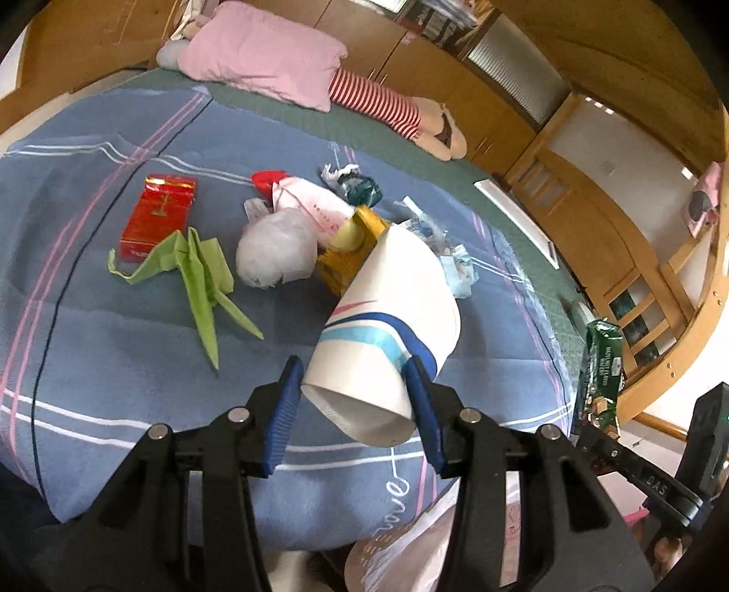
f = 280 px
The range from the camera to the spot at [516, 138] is 1.331 metres.
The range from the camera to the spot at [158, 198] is 0.209 metres.
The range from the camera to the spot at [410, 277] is 0.122 metres.
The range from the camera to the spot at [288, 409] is 0.086 metres.
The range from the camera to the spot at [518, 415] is 0.289 metres.
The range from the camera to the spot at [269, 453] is 0.063 metres.
